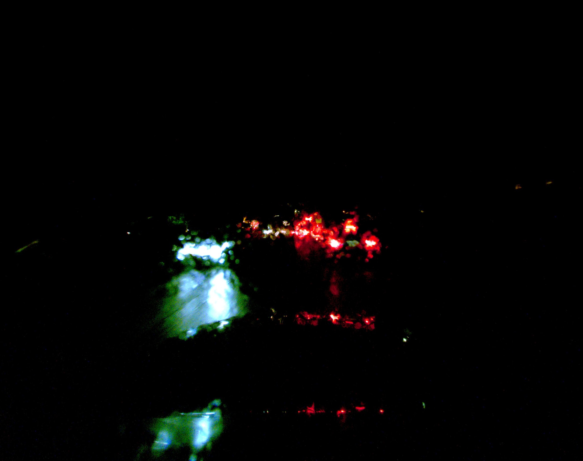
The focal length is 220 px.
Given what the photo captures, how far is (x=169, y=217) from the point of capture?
161 feet

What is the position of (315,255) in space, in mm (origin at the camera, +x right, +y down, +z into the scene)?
(1181, 1518, 12698)

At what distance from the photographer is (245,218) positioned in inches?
2321

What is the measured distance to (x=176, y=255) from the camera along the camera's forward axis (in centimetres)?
1361

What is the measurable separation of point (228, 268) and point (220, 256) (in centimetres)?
218

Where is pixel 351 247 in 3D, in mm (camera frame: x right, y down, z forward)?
(2368, 783, 9271)

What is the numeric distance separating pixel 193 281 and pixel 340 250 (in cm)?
570

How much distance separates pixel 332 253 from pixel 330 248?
27 cm

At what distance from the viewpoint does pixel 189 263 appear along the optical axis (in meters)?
10.2

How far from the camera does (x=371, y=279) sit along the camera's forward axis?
669 cm

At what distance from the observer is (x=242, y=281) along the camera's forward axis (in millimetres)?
6824

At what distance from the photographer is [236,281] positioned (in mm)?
6748

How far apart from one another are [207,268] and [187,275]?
2.85m

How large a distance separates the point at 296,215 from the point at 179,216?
30529 millimetres

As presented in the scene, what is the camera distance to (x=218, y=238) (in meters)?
12.9

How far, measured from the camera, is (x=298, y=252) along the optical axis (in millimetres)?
14594

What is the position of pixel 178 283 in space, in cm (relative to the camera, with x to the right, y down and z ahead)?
(-346, 157, 644)
